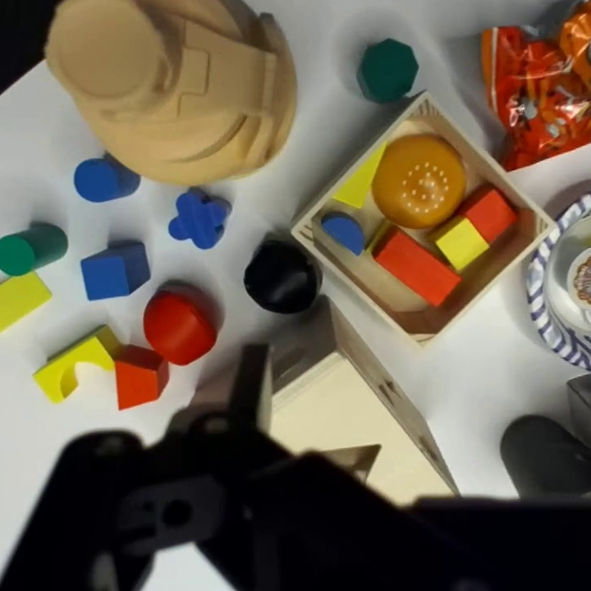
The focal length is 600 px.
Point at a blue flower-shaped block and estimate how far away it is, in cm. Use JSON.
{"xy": [201, 218], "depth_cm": 43.3}
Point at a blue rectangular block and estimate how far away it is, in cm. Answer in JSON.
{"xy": [116, 271], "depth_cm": 41.9}
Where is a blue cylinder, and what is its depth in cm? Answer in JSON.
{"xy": [107, 180], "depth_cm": 40.3}
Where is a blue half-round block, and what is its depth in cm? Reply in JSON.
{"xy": [344, 234], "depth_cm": 44.2}
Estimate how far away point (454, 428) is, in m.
0.519
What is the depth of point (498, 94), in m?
0.421
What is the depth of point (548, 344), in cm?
46.6
